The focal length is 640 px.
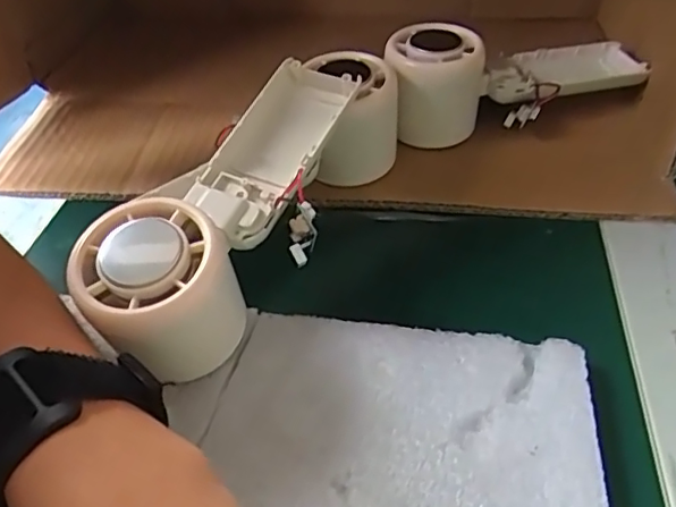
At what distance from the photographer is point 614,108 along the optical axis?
408mm

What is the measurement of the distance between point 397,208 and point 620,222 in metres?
0.119

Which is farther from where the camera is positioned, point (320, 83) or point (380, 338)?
point (320, 83)

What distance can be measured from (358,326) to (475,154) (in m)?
0.145

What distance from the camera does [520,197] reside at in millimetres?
345

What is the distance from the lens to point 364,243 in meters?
0.352

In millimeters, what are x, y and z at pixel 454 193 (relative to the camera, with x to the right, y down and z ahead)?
(63, -33, 348)

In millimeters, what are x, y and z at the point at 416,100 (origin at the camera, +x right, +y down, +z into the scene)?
(44, -86, 358)

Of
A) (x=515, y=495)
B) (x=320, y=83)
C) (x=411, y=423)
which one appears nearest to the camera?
(x=515, y=495)

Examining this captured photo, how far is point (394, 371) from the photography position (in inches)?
10.29

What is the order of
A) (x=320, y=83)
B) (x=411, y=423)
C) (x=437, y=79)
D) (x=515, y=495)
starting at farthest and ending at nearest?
(x=437, y=79)
(x=320, y=83)
(x=411, y=423)
(x=515, y=495)

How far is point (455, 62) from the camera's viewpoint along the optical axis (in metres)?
0.351

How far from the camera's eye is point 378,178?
35.8 centimetres

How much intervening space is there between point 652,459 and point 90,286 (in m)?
0.218

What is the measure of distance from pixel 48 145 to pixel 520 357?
0.313 m

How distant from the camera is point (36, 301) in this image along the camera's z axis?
0.781 ft

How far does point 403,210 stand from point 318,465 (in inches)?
6.34

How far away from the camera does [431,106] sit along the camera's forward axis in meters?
0.358

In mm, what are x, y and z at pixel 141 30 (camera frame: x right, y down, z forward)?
(-169, -192, 553)

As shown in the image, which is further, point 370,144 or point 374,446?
point 370,144

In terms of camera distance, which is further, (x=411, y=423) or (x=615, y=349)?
(x=615, y=349)

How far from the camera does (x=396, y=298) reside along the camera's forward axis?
1.127ft

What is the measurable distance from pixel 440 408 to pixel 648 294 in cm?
12.9
